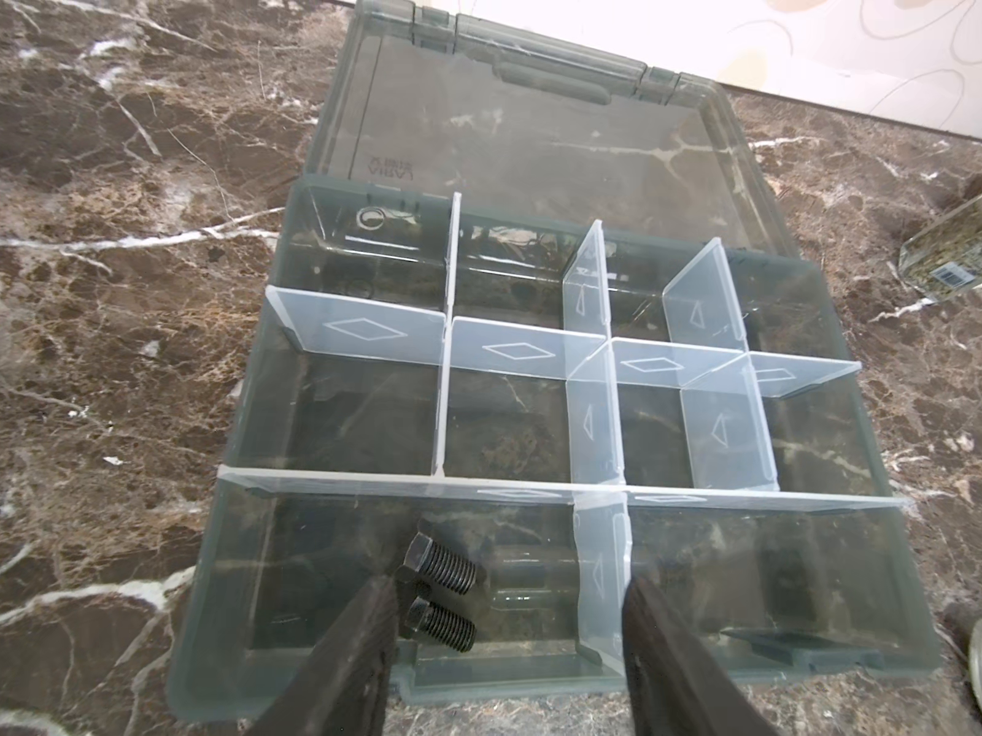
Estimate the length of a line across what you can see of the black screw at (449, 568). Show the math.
Actual size ≈ 3.2 cm
Edge pixels: (408, 547), (474, 582)
Apparent size = √((474 − 408)² + (582 − 547)²) = 75 px
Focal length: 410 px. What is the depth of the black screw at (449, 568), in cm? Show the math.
Depth = focal length × actual size ÷ apparent size = 410 × 3.2 ÷ 75 = 17.5 cm
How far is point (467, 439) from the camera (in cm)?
21.3
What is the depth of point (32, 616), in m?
0.157
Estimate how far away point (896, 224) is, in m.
0.368
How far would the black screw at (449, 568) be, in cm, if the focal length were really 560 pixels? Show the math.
Depth = focal length × actual size ÷ apparent size = 560 × 3.2 ÷ 75 = 23.9 cm
